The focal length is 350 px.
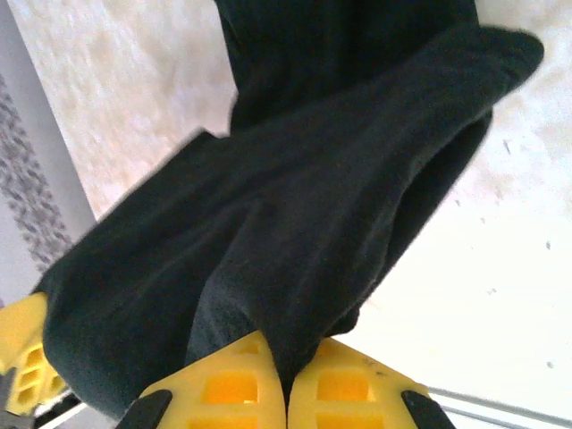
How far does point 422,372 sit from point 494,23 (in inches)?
11.41

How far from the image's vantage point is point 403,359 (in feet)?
1.11

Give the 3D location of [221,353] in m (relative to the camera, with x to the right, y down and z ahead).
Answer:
(-0.014, 0.030, 0.078)

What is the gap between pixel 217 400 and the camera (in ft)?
0.23

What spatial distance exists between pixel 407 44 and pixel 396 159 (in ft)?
0.41

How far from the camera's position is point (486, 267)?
0.26 m

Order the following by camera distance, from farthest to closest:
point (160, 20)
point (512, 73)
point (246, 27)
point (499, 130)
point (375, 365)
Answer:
point (160, 20) > point (246, 27) > point (499, 130) > point (512, 73) > point (375, 365)

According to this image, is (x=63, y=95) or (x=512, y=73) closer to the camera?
(x=512, y=73)

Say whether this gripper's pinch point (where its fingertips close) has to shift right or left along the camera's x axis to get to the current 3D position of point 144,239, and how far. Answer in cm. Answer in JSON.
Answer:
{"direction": "left", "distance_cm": 8.4}

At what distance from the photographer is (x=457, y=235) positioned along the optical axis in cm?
26.8

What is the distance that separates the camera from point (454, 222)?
266 mm

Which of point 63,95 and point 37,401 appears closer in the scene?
point 37,401

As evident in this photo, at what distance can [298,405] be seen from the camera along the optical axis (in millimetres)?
60

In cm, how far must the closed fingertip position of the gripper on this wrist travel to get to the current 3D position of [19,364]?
16.5

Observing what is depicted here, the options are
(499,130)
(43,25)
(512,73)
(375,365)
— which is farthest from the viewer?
(43,25)

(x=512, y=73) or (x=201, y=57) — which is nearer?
(x=512, y=73)

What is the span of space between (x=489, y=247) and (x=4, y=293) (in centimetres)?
71.4

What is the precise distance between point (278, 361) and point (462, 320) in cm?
26.7

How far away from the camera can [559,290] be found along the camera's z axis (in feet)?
0.78

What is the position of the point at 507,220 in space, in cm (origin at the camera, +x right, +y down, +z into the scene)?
(15.4, 0.1, 24.3)

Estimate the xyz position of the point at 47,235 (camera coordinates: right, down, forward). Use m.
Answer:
(-0.438, 0.032, 0.639)

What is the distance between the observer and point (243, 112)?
1.020ft

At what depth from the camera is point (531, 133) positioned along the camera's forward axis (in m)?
0.22

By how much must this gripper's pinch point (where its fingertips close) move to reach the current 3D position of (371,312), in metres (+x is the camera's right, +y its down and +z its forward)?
(0.082, 0.056, 0.249)

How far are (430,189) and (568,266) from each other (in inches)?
4.65

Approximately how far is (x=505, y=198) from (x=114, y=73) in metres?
0.47

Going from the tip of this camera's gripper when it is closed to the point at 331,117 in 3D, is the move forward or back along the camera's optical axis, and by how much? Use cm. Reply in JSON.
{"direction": "forward", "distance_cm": 13.9}
